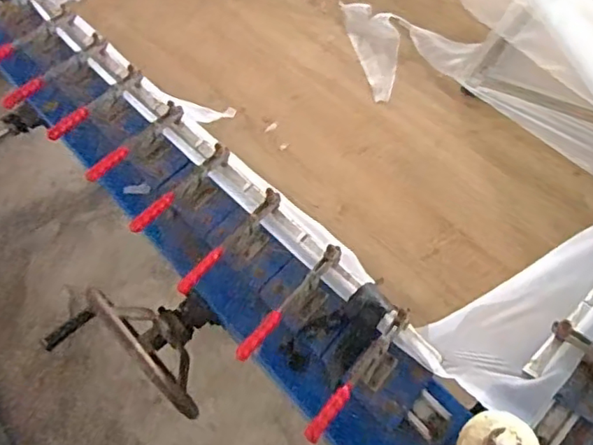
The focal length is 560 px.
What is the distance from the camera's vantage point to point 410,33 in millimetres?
1296

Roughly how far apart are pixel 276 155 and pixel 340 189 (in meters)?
0.17

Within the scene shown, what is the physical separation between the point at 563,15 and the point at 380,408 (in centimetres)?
87.9

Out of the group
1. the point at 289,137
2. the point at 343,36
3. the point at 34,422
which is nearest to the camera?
the point at 289,137

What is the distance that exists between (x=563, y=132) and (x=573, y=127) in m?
0.02

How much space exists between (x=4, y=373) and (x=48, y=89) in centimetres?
79.8

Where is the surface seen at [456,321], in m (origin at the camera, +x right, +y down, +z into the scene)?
(0.256, 0.156, 0.863)

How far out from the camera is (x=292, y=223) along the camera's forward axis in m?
0.95

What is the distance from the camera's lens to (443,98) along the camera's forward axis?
3.916ft

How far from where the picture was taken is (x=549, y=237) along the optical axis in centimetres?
96.5

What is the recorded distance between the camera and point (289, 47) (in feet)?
4.49

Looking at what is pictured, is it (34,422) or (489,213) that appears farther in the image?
(34,422)

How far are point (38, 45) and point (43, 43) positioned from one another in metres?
0.01

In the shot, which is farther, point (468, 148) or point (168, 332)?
point (468, 148)

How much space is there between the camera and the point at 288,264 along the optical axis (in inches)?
36.56

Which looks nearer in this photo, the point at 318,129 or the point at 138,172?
the point at 138,172

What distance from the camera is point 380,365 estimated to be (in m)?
0.81

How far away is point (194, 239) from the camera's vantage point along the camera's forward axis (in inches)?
39.36

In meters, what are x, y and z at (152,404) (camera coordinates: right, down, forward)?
(-0.361, 0.469, 1.594)

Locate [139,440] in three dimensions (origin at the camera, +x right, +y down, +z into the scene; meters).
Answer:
(-0.383, 0.547, 1.560)

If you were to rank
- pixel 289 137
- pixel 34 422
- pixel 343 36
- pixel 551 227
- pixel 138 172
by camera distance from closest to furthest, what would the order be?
pixel 551 227
pixel 138 172
pixel 289 137
pixel 343 36
pixel 34 422

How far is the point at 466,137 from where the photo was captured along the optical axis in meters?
1.14

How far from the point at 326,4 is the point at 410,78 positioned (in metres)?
0.34
